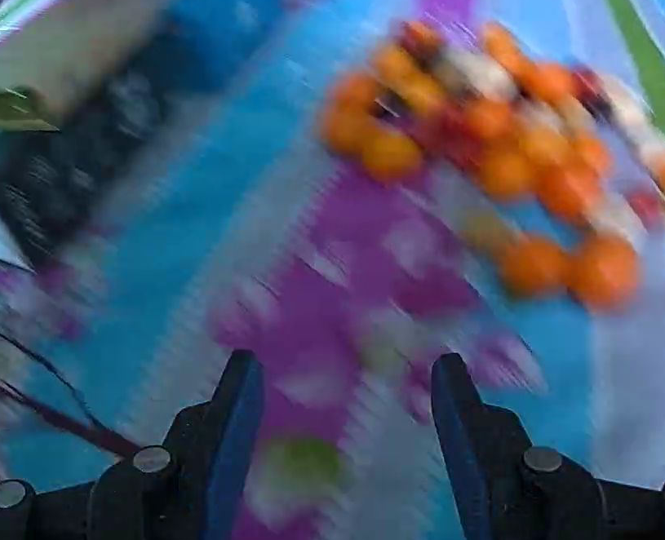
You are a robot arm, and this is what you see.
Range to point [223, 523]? 3.1 in
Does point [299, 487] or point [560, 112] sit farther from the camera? point [560, 112]
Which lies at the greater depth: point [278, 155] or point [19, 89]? point [278, 155]
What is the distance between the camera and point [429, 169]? 13.7 in
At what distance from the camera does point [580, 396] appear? 9.0 in
